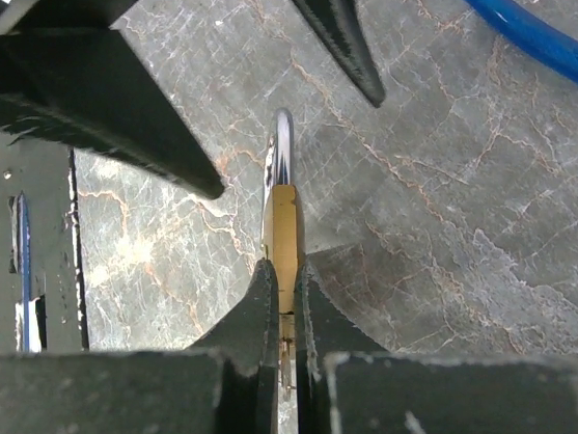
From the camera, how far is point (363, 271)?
About 203 mm.
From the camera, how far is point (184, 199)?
About 279 mm.
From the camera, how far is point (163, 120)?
About 176 mm.
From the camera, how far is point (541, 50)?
About 177 mm.
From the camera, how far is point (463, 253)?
About 181 mm.
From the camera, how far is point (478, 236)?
About 180 mm.
